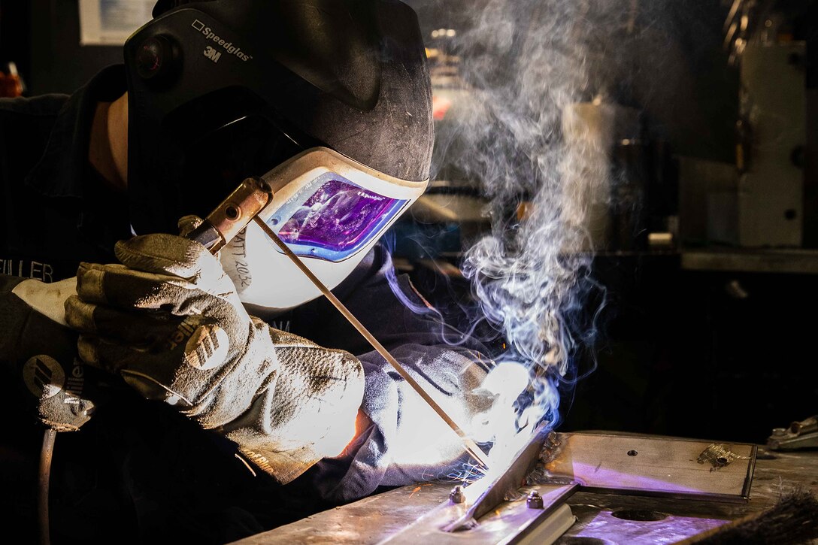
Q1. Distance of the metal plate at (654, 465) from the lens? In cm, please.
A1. 101.2 cm

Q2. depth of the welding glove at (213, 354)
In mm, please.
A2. 837 mm

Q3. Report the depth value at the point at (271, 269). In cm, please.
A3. 99.8 cm

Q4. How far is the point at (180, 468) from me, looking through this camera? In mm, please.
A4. 1075 mm

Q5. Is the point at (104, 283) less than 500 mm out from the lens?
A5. no

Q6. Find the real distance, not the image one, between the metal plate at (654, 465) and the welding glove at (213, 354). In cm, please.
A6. 41.3 cm

